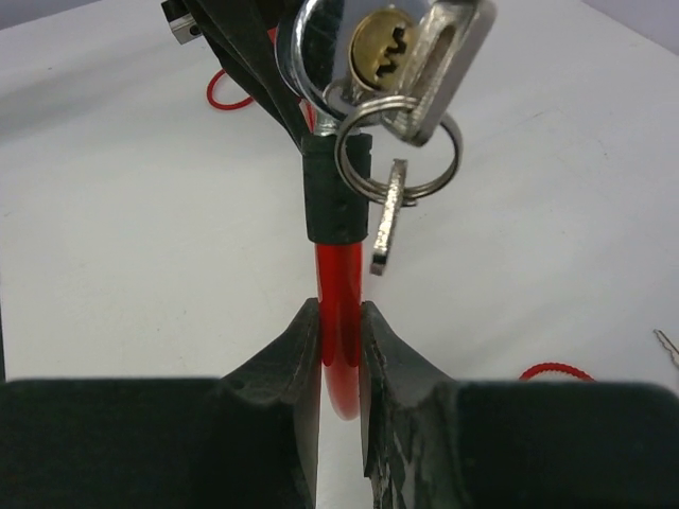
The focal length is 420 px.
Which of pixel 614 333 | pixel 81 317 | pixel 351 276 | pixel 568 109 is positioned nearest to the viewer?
pixel 351 276

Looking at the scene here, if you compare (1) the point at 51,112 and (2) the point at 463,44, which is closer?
(2) the point at 463,44

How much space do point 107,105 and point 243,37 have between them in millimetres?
400

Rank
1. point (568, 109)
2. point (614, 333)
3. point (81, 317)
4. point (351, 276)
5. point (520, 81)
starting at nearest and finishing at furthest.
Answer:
point (351, 276) < point (614, 333) < point (81, 317) < point (568, 109) < point (520, 81)

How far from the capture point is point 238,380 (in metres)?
0.078

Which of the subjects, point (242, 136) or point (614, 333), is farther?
point (242, 136)

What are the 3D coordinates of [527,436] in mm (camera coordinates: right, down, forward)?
(14, 14, 32)

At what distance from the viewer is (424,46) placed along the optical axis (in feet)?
0.266

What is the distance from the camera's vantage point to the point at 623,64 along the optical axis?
1.458 feet

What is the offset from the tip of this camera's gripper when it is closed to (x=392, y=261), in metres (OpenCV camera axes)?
(0.039, -0.017, 0.179)

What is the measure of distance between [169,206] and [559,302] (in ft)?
1.091

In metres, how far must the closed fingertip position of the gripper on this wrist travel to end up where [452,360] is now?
0.161

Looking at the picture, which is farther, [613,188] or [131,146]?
[131,146]

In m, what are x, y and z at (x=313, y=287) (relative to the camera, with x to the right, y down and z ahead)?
(-0.023, 0.022, 0.320)

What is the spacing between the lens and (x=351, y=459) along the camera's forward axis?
0.253m

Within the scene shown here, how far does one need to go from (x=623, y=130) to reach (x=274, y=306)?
1.193ft

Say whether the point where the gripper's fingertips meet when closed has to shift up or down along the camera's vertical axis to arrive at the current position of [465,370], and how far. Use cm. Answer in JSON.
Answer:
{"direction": "down", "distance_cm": 5.6}

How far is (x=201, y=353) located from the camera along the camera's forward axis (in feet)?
0.972

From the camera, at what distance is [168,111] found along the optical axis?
0.446 metres

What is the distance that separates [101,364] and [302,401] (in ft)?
0.935

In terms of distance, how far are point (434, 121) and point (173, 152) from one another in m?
0.385

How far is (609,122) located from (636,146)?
3.7 cm

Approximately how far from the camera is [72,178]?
0.400m

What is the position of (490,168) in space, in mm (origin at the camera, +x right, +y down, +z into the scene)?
(133, -83, 375)

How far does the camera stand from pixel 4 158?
423 mm

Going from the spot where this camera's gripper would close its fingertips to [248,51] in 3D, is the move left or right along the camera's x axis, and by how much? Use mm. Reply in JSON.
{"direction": "left", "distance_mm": 33}

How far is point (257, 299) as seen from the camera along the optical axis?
12.48 inches
